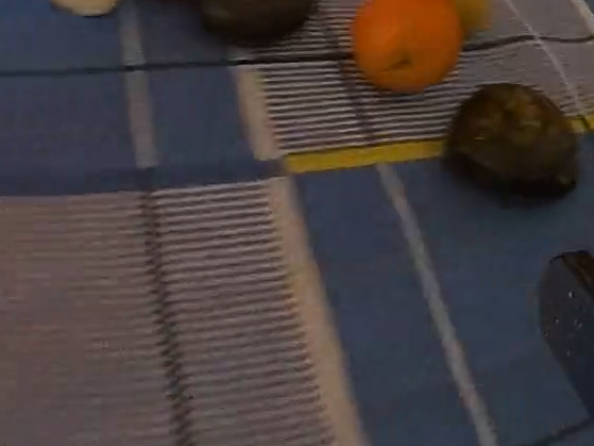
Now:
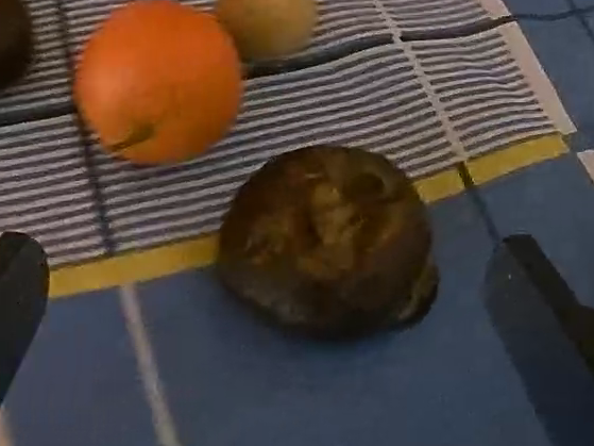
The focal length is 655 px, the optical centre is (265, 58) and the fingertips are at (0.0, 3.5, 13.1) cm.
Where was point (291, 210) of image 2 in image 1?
[499, 111]
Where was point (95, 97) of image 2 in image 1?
[369, 40]
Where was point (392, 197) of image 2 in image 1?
[555, 111]
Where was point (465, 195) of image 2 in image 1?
[586, 134]
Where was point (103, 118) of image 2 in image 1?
[374, 53]
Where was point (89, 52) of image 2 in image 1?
[362, 13]
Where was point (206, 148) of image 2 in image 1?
[424, 89]
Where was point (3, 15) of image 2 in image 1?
out of view
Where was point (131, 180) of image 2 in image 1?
[378, 103]
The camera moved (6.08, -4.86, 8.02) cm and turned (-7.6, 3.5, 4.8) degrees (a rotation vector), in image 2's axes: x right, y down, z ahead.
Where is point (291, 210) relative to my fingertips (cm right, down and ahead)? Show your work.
In image 1: (499, 111)
Lens distortion: small
Corrected for the turn = (499, 111) rotated by (7.6, -3.5, -4.8) degrees = (455, 6)
Disparity in y = 6 − 210 = -204 px
Pixels from centre = 6 − 58 = -52 px
Depth = (focal length × move down − pixels from centre × move ahead) ÷ disparity = (655 × (-4.86) − (-52) × 8.02) ÷ (-204) = (-3183.3 − (-417.04)) ÷ (-204) = -2766.26 ÷ (-204) = 13.6 cm
Right of the camera = (x − centre x) × depth ÷ focal length = (291 − 265) × 13.6 ÷ 655 = 0.5 cm
Down from the camera = (y − centre y) × depth ÷ focal length = (210 − 58) × 13.6 ÷ 655 = 3.2 cm
Offset = (right, down, depth) − fingertips = (0.5, 3.2, 13.6) − (0.0, 3.5, 13.1) = (0.5, -0.3, 0.5) cm
Between the fingers? maybe
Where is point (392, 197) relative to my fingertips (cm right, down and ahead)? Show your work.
In image 1: (555, 111)
Lens distortion: significant, but it mostly cancels in the depth
Corrected for the turn = (555, 111) rotated by (7.6, -3.5, -4.8) degrees = (508, 2)
Disparity in y = 2 − 197 = -195 px
Pixels from centre = 2 − 58 = -56 px
Depth = (focal length × move down − pixels from centre × move ahead) ÷ disparity = (655 × (-4.86) − (-56) × 8.02) ÷ (-195) = (-3183.3 − (-449.12)) ÷ (-195) = -2734.18 ÷ (-195) = 14.0 cm
Right of the camera = (x − centre x) × depth ÷ focal length = (392 − 265) × 14.0 ÷ 655 = 2.7 cm
Down from the camera = (y − centre y) × depth ÷ focal length = (197 − 58) × 14.0 ÷ 655 = 3.0 cm
Offset = (right, down, depth) − fingertips = (2.7, 3.0, 14.0) − (0.0, 3.5, 13.1) = (2.7, -0.5, 0.9) cm
Between the fingers? maybe
